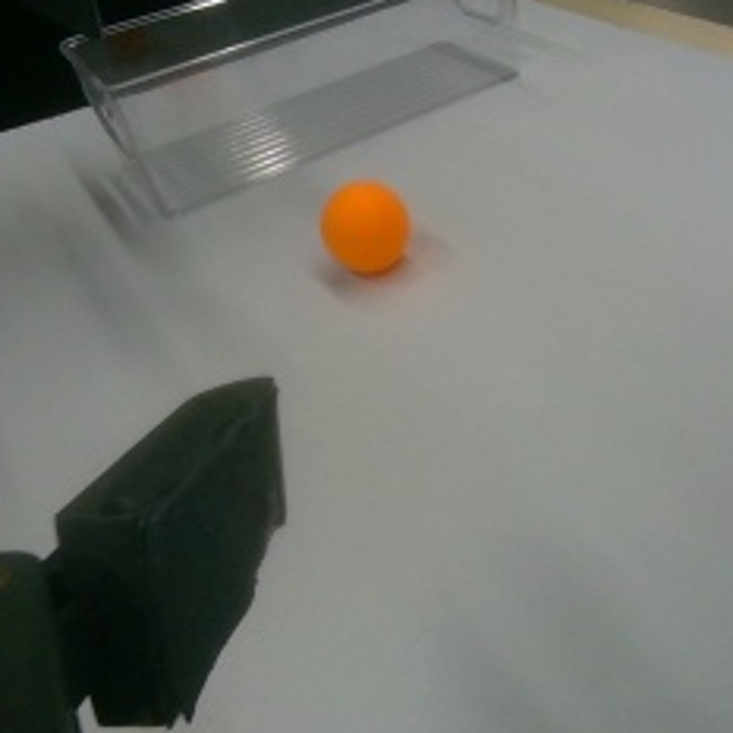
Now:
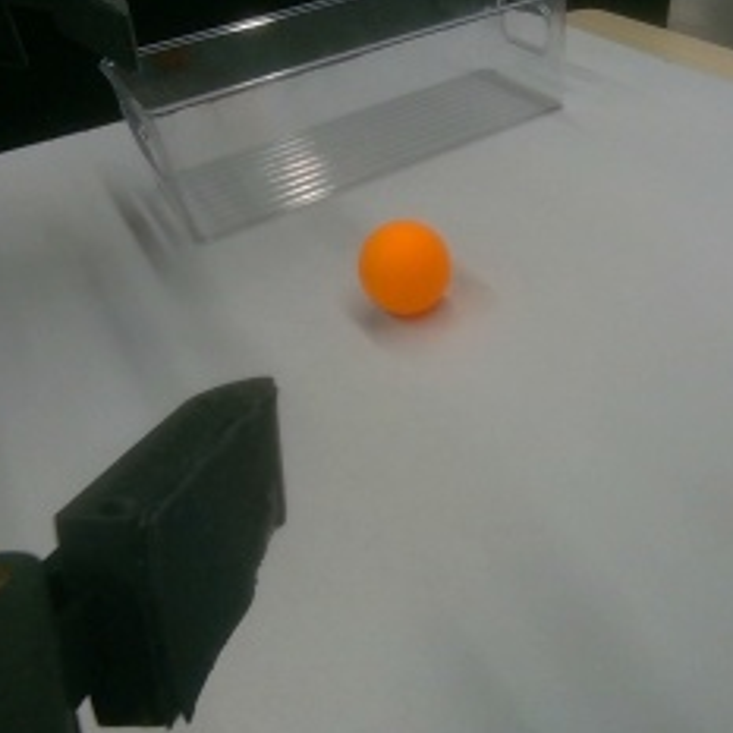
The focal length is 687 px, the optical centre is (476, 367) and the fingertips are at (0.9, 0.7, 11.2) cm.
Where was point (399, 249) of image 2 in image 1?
[359, 208]
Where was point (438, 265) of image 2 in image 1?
[398, 223]
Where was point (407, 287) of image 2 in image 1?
[369, 246]
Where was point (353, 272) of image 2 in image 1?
[317, 233]
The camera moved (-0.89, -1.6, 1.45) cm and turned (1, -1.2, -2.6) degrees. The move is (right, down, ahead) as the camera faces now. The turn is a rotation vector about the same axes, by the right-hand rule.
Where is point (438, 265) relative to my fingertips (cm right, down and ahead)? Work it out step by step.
Match in image 1: (398, 223)
Lens distortion: small
Corrected for the turn = (398, 223) rotated by (-1, 1.2, 2.6) degrees = (419, 233)
Shift in y = 233 - 265 = -32 px
Pixels from centre = 233 - 367 = -134 px
Depth = (focal length × move down - pixels from centre × move ahead) / shift = (687 × (-1.6) - (-134) × 1.45) / (-32) = (-1099.2 - (-194.3)) / (-32) = -904.9 / (-32) = 28.3 cm
Right of the camera = (x - centre x) × depth / focal length = (438 - 476) × 28.3 / 687 = -1.6 cm
Down from the camera = (y - centre y) × depth / focal length = (265 - 367) × 28.3 / 687 = -4.2 cm
Offset = (right, down, depth) - fingertips = (-1.6, -4.2, 28.3) - (0.9, 0.7, 11.2) = (-2.5, -4.9, 17.1) cm
Would closing now pinch that exact spot? no
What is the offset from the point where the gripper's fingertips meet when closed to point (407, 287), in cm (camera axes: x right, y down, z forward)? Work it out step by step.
Match in image 1: (369, 246)
Lens distortion: small
Corrected for the turn = (369, 246) rotated by (-1, 1.2, 2.6) degrees = (389, 254)
Shift in y = 254 - 287 = -33 px
Pixels from centre = 254 - 367 = -113 px
Depth = (focal length × move down - pixels from centre × move ahead) / shift = (687 × (-1.6) - (-113) × 1.45) / (-33) = (-1099.2 - (-163.85)) / (-33) = -935.35 / (-33) = 28.3 cm
Right of the camera = (x - centre x) × depth / focal length = (407 - 476) × 28.3 / 687 = -2.8 cm
Down from the camera = (y - centre y) × depth / focal length = (287 - 367) × 28.3 / 687 = -3.3 cm
Offset = (right, down, depth) - fingertips = (-2.8, -3.3, 28.3) - (0.9, 0.7, 11.2) = (-3.7, -4.0, 17.1) cm
Would closing now pinch that exact spot? no
